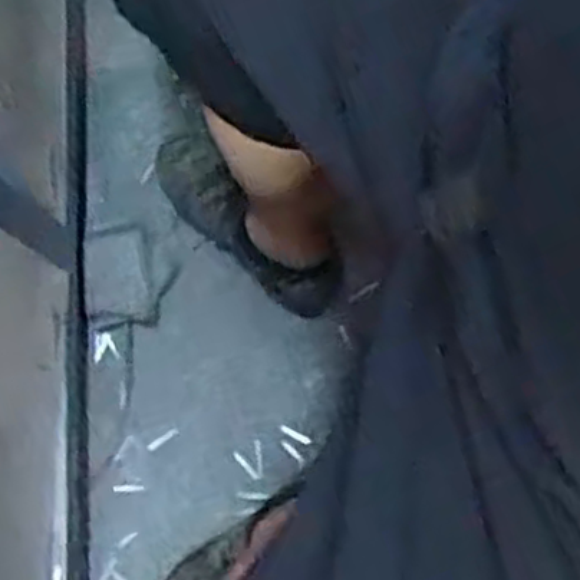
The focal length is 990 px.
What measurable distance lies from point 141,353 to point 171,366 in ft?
0.125

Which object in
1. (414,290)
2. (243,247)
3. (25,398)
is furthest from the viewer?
(243,247)

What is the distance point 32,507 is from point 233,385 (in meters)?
0.276

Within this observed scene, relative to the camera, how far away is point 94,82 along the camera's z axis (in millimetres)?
1243

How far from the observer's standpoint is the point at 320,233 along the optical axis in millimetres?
1007

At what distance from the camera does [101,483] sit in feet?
3.818

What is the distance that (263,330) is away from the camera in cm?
120.3

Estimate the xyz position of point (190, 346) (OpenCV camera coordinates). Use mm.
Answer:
(-115, 64, 1203)

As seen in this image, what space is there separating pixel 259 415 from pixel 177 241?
225mm

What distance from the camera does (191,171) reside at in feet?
3.913

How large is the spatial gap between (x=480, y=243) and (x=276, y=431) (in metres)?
0.774

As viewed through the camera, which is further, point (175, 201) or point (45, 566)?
point (175, 201)

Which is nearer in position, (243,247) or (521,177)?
(521,177)

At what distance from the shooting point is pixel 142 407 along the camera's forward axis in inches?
46.70

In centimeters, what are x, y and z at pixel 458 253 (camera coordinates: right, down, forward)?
(7.6, -1.6, 44.4)

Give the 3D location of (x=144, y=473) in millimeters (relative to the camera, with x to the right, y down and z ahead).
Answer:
(-158, 199, 1165)

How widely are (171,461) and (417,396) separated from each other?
0.686 meters

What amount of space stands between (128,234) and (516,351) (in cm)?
82.5

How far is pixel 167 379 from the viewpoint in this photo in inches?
47.04

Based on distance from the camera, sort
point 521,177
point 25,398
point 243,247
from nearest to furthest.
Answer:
point 521,177, point 25,398, point 243,247

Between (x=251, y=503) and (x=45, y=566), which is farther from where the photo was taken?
(x=251, y=503)

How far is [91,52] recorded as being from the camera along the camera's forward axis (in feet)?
4.009

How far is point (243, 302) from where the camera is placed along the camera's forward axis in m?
1.210
